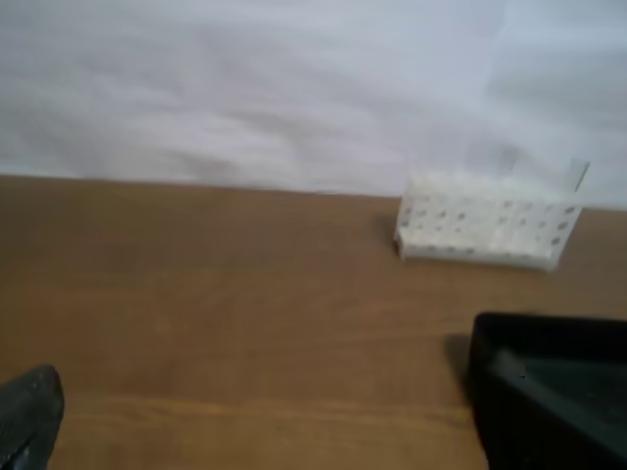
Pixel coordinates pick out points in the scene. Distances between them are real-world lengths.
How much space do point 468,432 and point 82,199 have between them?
0.51 meters

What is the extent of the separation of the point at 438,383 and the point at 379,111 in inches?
14.98

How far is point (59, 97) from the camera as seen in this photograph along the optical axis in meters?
0.54

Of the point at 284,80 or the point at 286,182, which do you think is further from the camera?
the point at 286,182

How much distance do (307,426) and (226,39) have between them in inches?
18.18

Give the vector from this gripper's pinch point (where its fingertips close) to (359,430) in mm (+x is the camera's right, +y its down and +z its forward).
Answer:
(42, 98, 197)

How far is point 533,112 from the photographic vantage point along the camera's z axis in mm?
614

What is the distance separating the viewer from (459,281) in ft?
1.55

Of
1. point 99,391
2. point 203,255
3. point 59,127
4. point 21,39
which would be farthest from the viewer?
point 59,127

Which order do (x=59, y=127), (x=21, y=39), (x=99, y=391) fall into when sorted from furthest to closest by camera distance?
(x=59, y=127) > (x=21, y=39) > (x=99, y=391)

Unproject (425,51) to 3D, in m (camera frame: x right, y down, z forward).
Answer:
(0.141, -0.236, 0.561)

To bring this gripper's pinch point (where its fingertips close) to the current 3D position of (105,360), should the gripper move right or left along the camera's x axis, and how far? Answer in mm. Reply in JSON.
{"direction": "left", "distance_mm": 152}

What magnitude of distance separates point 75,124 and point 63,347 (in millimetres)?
373

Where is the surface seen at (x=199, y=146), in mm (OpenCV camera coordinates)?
(-165, -127, 595)

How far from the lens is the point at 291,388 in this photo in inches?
12.47

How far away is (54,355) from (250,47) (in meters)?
0.42

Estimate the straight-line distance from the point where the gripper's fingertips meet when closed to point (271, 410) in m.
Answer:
0.22

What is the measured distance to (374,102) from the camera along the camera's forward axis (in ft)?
1.92

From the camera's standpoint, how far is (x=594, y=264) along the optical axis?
54.2 cm

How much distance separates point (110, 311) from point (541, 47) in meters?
0.60

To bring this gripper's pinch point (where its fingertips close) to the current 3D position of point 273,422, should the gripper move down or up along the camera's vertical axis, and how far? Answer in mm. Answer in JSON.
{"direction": "down", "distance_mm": 93}

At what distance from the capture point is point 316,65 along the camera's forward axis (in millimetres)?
556

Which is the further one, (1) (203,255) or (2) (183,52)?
(2) (183,52)

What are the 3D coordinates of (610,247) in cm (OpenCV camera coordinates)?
(38.0, 1.6, 58.6)

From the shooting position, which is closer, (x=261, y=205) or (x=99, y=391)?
(x=99, y=391)

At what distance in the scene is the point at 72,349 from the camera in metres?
0.32

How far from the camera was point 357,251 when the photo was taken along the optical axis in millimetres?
504
